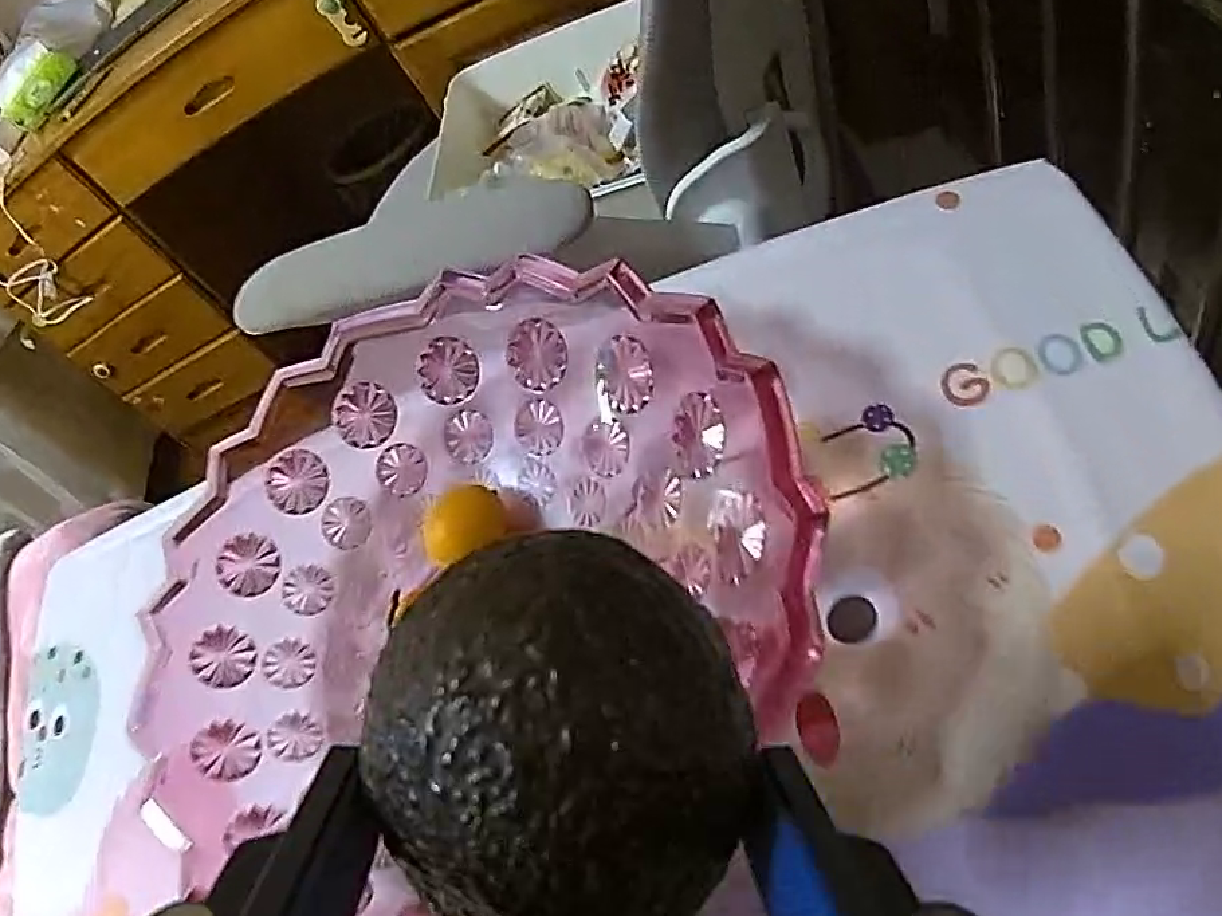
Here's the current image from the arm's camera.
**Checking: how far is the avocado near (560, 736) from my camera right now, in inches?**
Close to 3.8 inches.

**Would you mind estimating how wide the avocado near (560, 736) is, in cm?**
Best guess: 5.8 centimeters.

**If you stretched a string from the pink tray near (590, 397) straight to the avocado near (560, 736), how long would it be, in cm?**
Around 22.9 centimeters.

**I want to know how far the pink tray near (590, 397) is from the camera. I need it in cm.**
About 31.1 centimeters from the camera.

